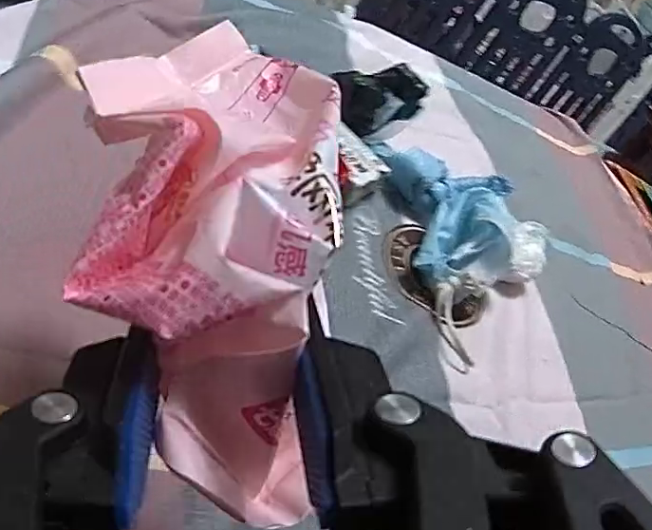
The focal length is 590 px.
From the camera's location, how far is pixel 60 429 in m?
0.069

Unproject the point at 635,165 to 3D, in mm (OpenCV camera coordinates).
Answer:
(623, -164, 1035)

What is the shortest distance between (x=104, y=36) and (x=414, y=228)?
244 millimetres

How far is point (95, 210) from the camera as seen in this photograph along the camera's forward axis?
26.3 centimetres

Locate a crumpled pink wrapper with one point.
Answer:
(213,209)

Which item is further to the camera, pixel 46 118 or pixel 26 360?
pixel 46 118

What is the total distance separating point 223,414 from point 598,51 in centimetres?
216.6

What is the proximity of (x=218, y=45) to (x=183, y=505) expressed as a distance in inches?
6.38

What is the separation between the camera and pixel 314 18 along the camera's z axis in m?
0.535

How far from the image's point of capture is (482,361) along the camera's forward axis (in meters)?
0.354

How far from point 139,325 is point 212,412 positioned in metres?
0.023

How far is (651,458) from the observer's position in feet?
1.307

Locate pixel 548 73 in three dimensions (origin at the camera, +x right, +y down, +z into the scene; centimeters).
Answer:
(82.2, -64.2, 191.7)

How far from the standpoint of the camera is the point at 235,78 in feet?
0.451

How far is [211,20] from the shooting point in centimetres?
41.8

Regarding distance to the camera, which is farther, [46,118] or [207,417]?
[46,118]

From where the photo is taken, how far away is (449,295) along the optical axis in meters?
0.354

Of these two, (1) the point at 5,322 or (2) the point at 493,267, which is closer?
(1) the point at 5,322
